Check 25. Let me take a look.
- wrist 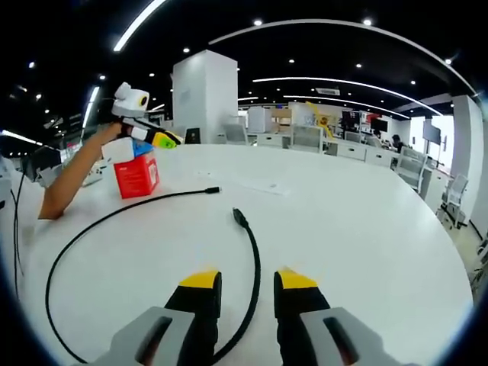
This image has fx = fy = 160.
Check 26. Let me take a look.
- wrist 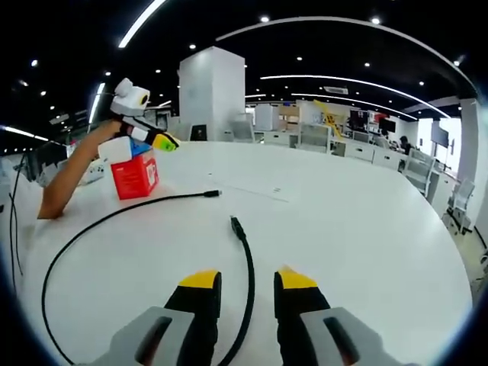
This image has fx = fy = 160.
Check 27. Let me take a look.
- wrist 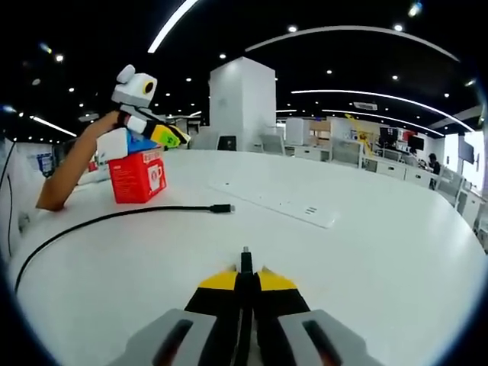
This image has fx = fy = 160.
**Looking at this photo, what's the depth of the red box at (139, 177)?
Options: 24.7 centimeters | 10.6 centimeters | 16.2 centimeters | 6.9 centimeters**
24.7 centimeters

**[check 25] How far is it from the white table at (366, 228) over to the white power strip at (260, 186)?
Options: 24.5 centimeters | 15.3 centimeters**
24.5 centimeters

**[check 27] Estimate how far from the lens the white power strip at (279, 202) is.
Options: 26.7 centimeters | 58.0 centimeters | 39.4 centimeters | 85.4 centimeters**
26.7 centimeters

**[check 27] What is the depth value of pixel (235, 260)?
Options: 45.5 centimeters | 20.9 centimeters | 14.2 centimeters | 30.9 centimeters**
14.2 centimeters

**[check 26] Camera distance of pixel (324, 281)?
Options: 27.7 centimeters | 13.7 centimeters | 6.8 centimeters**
13.7 centimeters

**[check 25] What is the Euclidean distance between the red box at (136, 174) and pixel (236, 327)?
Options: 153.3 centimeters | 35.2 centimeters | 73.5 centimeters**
35.2 centimeters

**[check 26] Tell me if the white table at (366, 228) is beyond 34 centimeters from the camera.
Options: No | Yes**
No

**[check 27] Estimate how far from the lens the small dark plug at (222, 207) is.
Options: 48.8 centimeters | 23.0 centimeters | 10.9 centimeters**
23.0 centimeters

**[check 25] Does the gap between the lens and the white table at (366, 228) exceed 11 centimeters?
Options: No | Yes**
Yes

